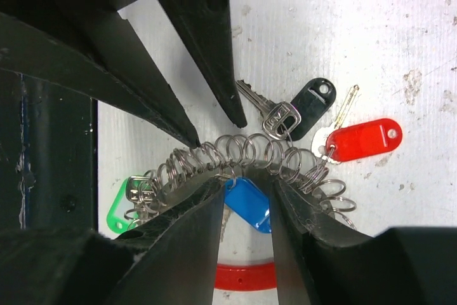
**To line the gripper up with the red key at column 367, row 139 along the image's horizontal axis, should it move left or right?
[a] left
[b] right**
b

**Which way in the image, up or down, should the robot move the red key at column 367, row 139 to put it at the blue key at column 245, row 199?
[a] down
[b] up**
a

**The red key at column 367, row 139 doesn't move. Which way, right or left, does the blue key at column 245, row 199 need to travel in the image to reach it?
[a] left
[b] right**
b

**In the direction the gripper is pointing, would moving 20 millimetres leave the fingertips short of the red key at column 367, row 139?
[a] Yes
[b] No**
a

